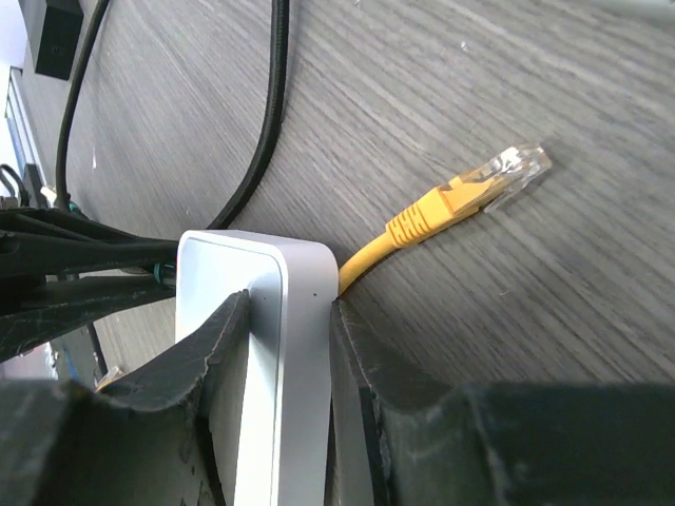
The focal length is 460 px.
1. need distance the point at (222, 195) to the point at (595, 221)
Answer in metres.
~0.159 meters
2. How much is the distance from the point at (248, 144) to the point at (89, 105) (metres)?
~0.243 meters
3. Tell me how much more distant the point at (248, 144) is than the point at (225, 272). Answer in metres.
~0.034 meters
4. Camera distance of the point at (222, 195) (metres)?
~0.215 meters
